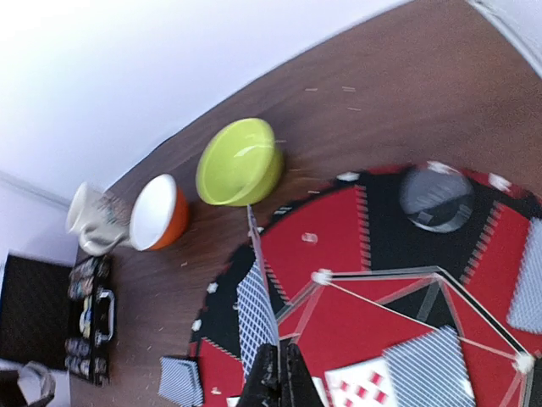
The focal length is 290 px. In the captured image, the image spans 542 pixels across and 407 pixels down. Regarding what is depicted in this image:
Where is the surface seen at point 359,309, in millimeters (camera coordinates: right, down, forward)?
(76, 97, 238)

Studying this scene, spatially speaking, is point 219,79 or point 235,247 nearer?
point 235,247

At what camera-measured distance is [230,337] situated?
1.011ft

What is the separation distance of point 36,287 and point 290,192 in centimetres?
72.4

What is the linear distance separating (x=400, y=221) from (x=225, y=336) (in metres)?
0.232

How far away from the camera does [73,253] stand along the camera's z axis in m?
0.792

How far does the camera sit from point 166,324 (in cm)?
38.7

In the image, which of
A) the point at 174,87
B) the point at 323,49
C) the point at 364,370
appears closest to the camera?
the point at 364,370

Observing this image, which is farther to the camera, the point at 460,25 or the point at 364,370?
the point at 460,25

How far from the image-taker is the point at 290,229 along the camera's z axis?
1.029 feet

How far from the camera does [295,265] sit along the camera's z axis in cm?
29.4

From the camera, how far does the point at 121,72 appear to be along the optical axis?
430 millimetres

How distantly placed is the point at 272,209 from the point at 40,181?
0.808 meters

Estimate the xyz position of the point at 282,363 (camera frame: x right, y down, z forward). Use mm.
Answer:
(2, 52, 83)

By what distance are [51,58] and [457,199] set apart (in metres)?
0.635

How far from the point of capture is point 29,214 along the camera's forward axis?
27.25 inches

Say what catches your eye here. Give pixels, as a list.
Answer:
- single card (261, 292)

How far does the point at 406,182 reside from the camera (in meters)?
0.253
